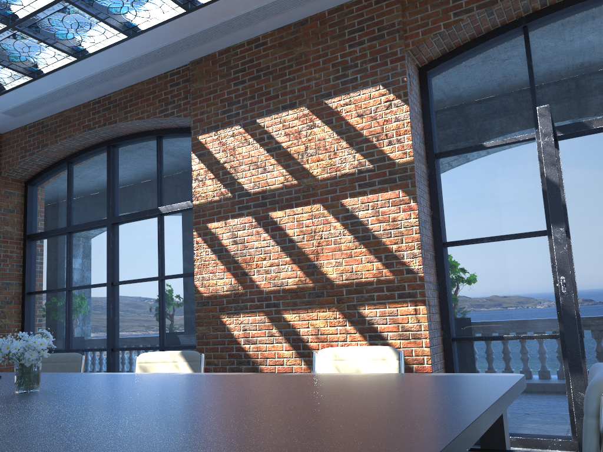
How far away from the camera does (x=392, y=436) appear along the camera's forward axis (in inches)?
46.5

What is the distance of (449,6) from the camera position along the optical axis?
4.39 m

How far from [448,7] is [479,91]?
0.76 m

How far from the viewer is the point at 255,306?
16.5 feet

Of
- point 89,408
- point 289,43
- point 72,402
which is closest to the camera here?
point 89,408

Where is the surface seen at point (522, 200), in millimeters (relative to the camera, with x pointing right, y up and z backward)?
(1849, 385, -4376)

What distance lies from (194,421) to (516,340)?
348 centimetres

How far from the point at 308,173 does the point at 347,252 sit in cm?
86

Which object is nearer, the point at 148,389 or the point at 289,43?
the point at 148,389

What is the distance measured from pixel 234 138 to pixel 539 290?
3.21m

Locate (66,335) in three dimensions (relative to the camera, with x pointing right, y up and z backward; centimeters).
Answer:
(-317, -119, -704)

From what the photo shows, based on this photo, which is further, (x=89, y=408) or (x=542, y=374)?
(x=542, y=374)

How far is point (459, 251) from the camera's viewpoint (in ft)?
15.1

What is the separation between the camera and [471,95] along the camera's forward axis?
4.67 metres

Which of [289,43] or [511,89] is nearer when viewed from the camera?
[511,89]

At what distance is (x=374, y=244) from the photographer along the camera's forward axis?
4.48 metres

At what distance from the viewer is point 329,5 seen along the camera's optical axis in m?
4.89

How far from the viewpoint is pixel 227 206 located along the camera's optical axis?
17.5 ft

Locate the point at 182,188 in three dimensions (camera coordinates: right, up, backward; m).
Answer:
(-1.43, 0.71, -6.31)

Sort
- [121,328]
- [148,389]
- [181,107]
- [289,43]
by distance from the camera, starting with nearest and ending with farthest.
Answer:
[148,389], [289,43], [181,107], [121,328]

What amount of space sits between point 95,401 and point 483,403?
1462mm

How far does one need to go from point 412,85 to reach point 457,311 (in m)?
2.02

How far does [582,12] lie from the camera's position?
4287 millimetres
